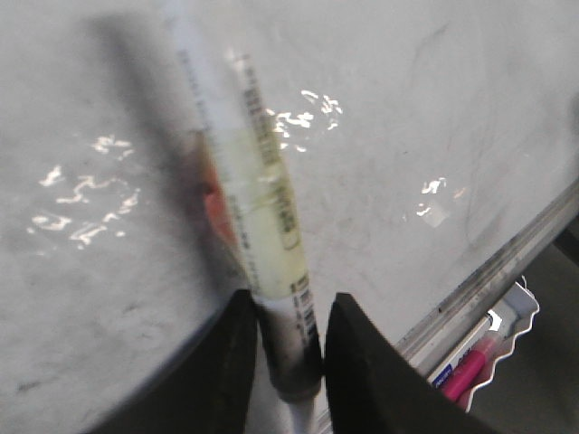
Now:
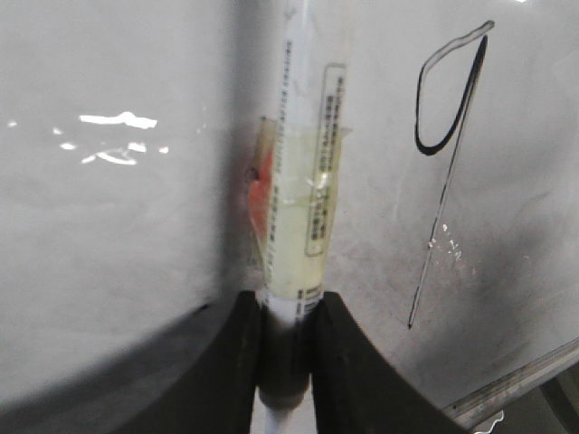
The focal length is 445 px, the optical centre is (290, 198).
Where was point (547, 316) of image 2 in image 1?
[516, 173]
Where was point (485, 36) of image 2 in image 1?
out of view
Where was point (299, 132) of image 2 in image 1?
moved
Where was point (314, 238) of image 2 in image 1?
moved
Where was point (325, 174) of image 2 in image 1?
moved
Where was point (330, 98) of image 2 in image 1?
moved
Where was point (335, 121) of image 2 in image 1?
moved
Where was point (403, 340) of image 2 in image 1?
[321, 252]
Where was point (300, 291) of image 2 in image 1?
moved
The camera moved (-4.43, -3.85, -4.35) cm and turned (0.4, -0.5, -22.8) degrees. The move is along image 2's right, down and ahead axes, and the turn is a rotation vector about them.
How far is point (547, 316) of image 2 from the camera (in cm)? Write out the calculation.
Match in image 1: (516, 173)
Lens distortion: small
Corrected for the turn = (516, 173) rotated by (-0.4, 0.5, 22.8) degrees = (512, 267)
Shift in y = 267 − 316 = -49 px
Pixels from centre = 267 − 198 = 69 px
Depth = (focal length × move down − pixels from centre × move ahead) ÷ shift = (445 × (-3.85) − 69 × (-4.35)) ÷ (-49) = (-1713.25 − (-300.15)) ÷ (-49) = -1413.1 ÷ (-49) = 28.8 cm
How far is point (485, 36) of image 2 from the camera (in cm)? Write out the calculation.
Match in image 1: out of view, so can't triangulate
Depth ≈ 16.8 cm
